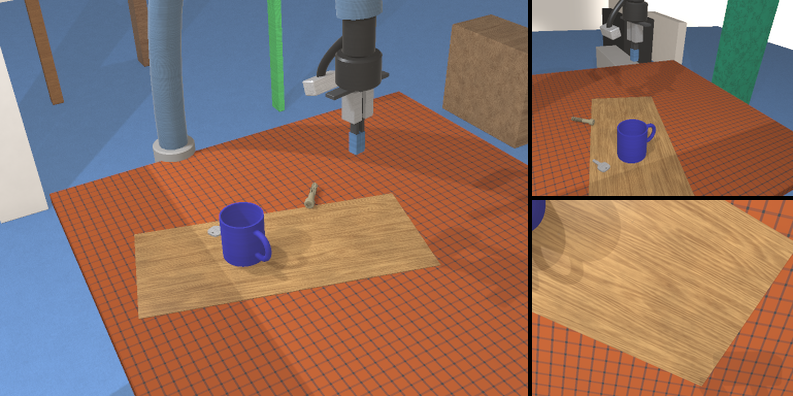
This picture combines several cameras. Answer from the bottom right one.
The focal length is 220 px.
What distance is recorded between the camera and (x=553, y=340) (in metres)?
0.279

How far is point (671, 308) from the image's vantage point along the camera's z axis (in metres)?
0.272

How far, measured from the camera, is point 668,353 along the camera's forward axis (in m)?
0.289

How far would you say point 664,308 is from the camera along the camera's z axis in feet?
0.891

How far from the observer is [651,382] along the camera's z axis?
0.991ft

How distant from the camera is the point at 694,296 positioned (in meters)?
0.269

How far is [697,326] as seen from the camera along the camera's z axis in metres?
0.280

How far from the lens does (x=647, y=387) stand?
30.4cm
